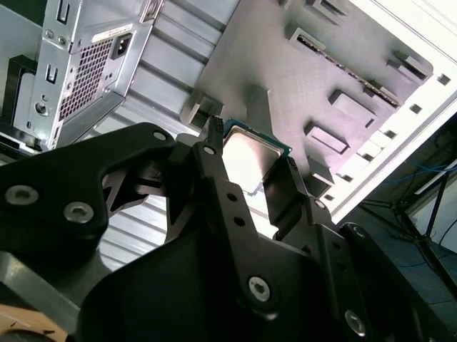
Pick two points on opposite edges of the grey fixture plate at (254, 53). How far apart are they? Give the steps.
Actual size ≈ 21.5 cm
Edges: (232, 18), (377, 129)
Size in the image = √((377 - 232)² + (129 - 18)²) = 183 px
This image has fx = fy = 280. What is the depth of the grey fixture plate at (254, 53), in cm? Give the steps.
Distance from the camera = focal length × actual size / size in the image = 280 × 21.5 / 183 = 32.9 cm
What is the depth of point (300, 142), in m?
0.362
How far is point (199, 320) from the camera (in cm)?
5.8
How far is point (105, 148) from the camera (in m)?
0.089
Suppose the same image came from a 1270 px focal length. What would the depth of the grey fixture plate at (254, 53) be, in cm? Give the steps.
Distance from the camera = focal length × actual size / size in the image = 1270 × 21.5 / 183 = 149.2 cm
